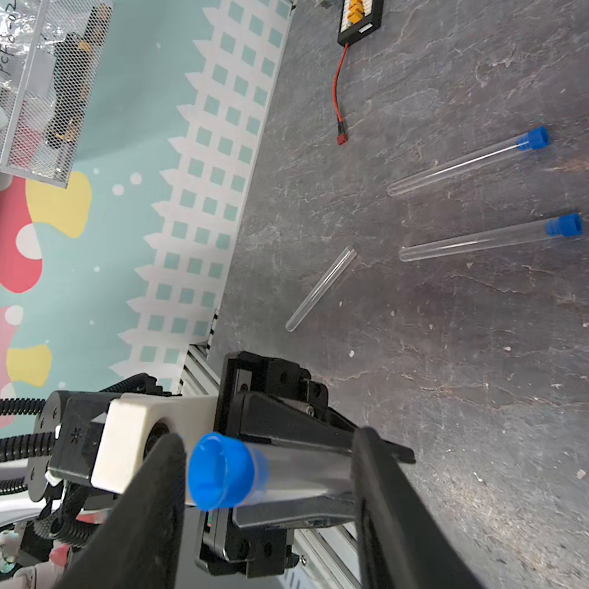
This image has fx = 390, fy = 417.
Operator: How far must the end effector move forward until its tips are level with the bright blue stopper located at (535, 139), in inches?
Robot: 10.7 inches.
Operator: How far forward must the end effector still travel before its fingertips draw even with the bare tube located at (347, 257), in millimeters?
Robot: 379 millimeters.
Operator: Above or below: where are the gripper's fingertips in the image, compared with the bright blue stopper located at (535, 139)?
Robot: Below.
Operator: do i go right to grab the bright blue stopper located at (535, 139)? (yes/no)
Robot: Yes.
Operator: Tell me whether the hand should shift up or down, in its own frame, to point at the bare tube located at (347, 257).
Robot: Down.
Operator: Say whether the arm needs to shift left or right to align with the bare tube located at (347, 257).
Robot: Right.
